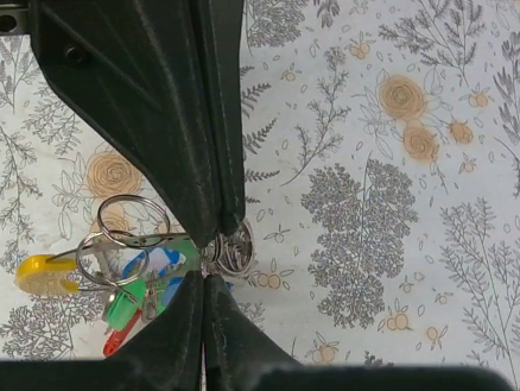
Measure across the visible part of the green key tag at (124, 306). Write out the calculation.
Actual span ≈ 3.5 cm
Endpoints: (114, 329), (138, 280)
Span in pixels = √((138 - 114)² + (329 - 280)²) = 55 px
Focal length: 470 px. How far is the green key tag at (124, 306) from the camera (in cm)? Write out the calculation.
Distance from the camera = focal length · actual span / span in pixels = 470 · 3.5 / 55 = 29.9 cm
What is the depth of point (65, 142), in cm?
33.0
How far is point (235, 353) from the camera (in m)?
0.084
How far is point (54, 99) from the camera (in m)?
0.337
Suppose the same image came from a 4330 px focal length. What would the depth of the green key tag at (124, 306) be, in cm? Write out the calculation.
Distance from the camera = focal length · actual span / span in pixels = 4330 · 3.5 / 55 = 275.5 cm
